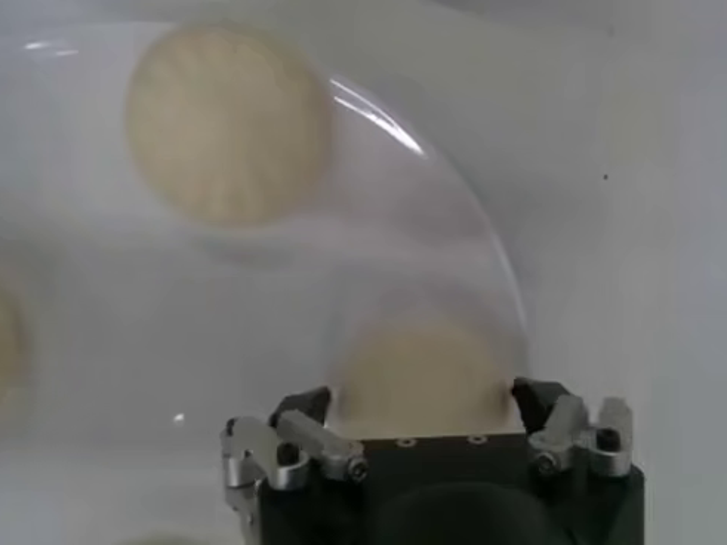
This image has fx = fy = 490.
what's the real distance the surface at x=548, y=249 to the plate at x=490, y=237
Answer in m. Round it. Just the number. 0.05
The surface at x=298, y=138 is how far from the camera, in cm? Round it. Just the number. 22
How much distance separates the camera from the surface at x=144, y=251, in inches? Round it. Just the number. 9
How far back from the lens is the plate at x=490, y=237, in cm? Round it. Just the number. 25
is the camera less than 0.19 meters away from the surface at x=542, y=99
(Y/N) N
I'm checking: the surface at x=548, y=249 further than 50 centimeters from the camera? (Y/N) N
